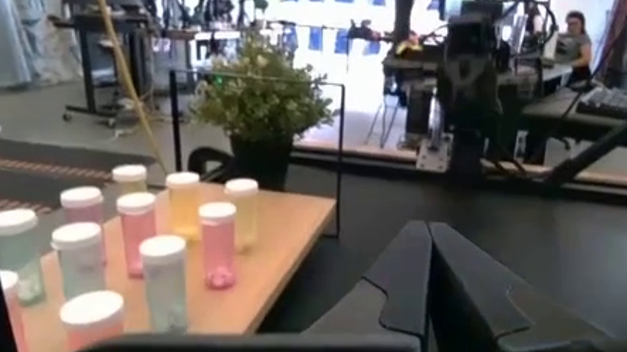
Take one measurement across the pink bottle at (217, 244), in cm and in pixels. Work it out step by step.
True span ≈ 6.5 cm
Endpoints: (217, 202), (217, 289)
Apparent span = 289 − 202 = 87 px
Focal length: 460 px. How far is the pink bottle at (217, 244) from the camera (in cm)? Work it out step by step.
Distance = focal length × true span / apparent span = 460 × 6.5 / 87 = 34.4 cm
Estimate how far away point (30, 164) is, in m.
2.77
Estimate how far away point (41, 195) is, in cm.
236.8
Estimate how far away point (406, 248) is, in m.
0.09
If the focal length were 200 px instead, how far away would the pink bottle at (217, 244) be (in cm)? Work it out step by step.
Distance = focal length × true span / apparent span = 200 × 6.5 / 87 = 14.9 cm
